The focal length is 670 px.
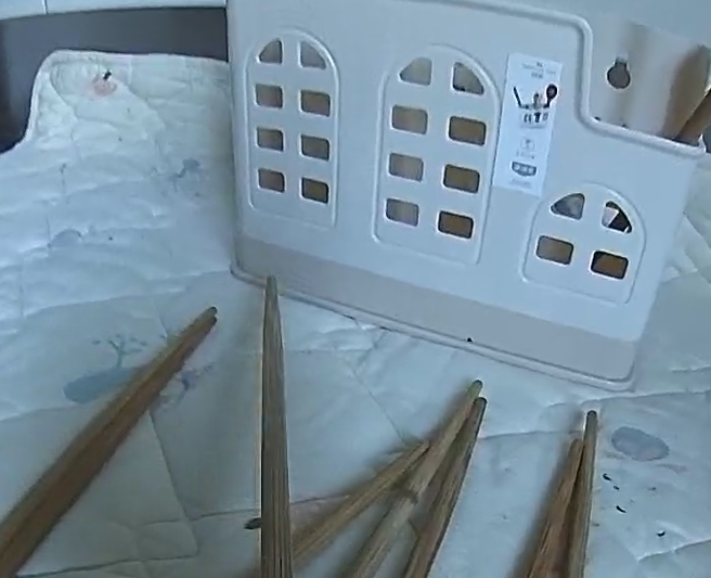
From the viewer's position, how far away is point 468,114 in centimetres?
23.8

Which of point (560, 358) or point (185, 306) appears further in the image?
point (185, 306)

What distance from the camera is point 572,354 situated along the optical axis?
0.266 meters

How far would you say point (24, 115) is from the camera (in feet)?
1.938

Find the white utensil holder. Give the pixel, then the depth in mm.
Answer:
[444, 178], 253 mm

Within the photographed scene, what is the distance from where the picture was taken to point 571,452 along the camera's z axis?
0.736 feet

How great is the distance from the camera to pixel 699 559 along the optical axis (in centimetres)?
18.7

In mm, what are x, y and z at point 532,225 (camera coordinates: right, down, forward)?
(67, -26, 248)

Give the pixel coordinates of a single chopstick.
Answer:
[274,460]

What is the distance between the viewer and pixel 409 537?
18.6 cm

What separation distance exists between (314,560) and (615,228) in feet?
0.529

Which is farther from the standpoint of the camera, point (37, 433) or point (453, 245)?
point (453, 245)

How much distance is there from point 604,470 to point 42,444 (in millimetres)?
200

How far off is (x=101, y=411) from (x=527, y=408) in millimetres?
159

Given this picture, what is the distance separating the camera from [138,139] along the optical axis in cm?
49.0

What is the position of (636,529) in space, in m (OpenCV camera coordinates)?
(0.096, 0.074, 0.197)

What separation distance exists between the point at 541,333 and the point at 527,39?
117mm

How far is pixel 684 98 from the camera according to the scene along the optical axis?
0.245 m

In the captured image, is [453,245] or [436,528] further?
[453,245]
